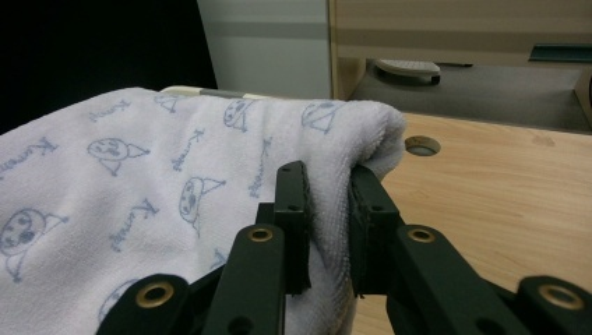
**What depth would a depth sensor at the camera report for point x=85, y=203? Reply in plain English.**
Close to 4.6 inches.

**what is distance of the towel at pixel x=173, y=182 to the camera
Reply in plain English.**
Roughly 5.3 inches.

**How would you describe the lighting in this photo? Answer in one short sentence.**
The lighting is rather dim, with a very dark area at the upper left.

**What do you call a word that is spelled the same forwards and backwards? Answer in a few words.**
A palindrome

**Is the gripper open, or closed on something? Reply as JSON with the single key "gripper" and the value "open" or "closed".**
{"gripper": "closed"}

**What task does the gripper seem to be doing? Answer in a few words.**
Gripping and moving a towel

